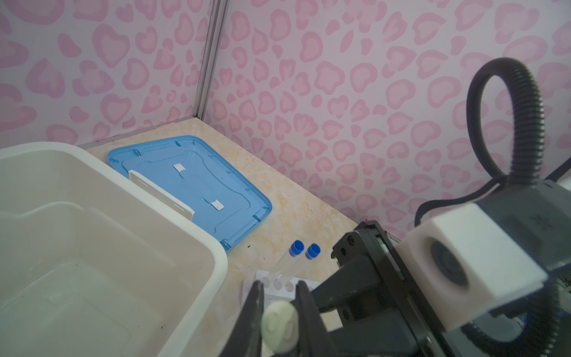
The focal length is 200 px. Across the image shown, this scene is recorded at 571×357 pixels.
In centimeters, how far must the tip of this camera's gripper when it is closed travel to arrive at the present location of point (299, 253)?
17.6

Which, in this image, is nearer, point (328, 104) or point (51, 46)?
point (51, 46)

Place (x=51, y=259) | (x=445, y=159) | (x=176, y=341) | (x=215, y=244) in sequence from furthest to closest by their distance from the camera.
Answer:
(x=445, y=159) > (x=51, y=259) > (x=215, y=244) > (x=176, y=341)

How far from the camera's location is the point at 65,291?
0.26m

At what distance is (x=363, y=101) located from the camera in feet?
1.93

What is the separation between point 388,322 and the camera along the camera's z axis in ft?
0.39

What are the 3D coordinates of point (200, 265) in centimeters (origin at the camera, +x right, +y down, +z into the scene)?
(-8.2, 8.7, 21.2)

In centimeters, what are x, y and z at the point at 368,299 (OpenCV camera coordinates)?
(6.6, 8.3, 14.6)

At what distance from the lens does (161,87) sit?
1.885 feet

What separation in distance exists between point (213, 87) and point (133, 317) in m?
0.67

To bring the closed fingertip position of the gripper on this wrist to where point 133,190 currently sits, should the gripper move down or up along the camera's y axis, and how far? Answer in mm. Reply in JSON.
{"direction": "up", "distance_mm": 39}

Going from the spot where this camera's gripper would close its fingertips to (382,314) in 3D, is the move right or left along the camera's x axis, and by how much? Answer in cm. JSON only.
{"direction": "right", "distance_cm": 6.5}

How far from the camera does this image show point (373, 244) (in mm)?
150

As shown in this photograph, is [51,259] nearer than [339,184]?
Yes

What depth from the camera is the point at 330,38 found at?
55.3 centimetres

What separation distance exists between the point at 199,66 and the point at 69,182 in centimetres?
56.3

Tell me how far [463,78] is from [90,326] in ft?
2.77

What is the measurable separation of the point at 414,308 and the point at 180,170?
0.50 m

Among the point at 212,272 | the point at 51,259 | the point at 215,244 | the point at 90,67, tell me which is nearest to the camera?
the point at 212,272

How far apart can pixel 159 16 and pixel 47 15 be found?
0.693 feet

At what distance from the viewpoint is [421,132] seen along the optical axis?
56.9 cm

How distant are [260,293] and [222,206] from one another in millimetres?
405

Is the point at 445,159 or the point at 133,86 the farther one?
the point at 445,159

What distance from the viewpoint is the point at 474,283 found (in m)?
0.07

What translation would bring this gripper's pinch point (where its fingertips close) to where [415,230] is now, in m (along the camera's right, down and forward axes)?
(0.067, -0.027, 0.001)

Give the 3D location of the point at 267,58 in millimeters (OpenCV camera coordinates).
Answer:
(-33, -354, 628)

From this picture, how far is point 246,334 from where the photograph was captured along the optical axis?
2.48 inches
